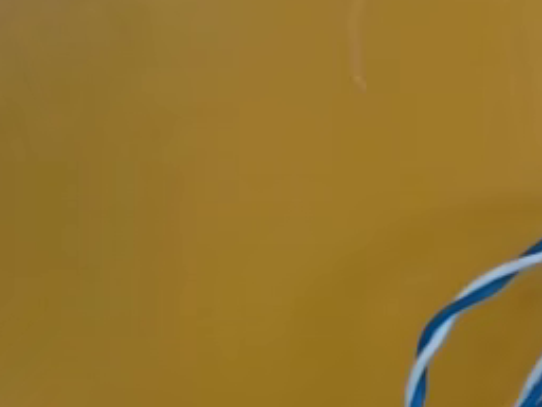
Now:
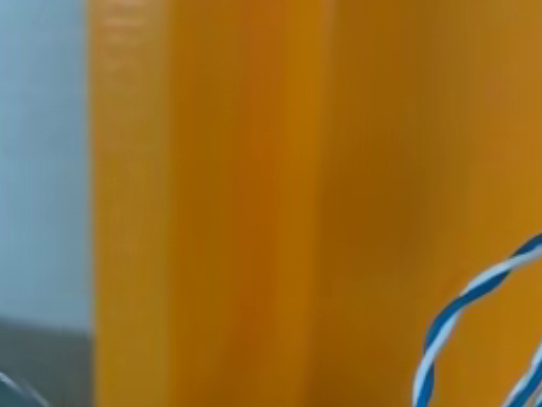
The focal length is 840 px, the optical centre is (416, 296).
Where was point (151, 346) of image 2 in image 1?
out of view
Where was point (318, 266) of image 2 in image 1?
out of view
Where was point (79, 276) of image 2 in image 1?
out of view
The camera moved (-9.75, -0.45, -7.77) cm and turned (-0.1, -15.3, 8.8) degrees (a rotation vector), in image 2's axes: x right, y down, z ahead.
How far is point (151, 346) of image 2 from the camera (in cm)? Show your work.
Same point in image 1: out of view, so can't triangulate
Depth by eye ~ 14.6 cm
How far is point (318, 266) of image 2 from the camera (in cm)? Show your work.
Same point in image 1: out of view, so can't triangulate
Depth by eye ~ 20.6 cm
